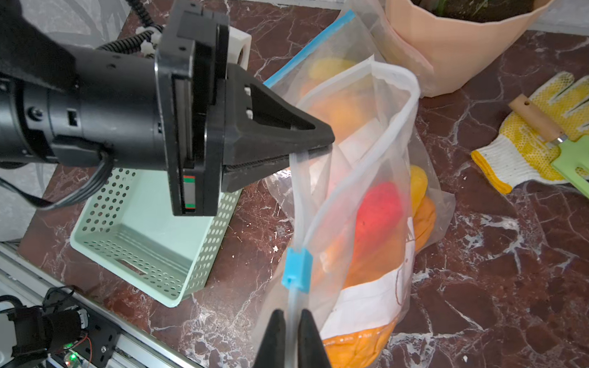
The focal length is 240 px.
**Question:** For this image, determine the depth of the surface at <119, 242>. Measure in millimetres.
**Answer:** 497

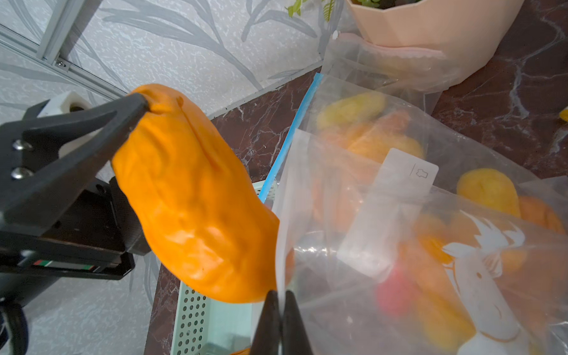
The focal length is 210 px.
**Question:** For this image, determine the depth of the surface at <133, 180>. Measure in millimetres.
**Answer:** 107

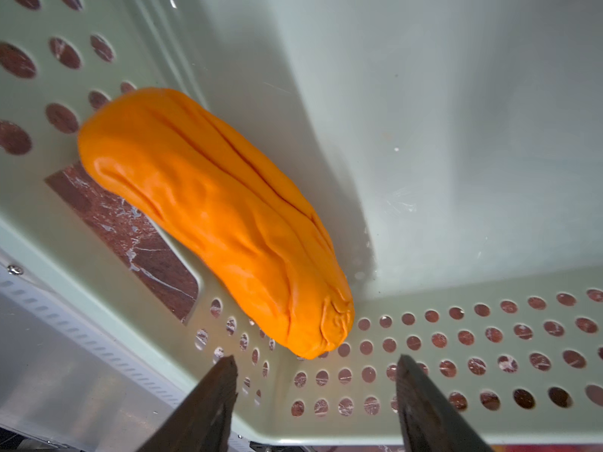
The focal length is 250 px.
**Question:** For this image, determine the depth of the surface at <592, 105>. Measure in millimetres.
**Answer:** 101

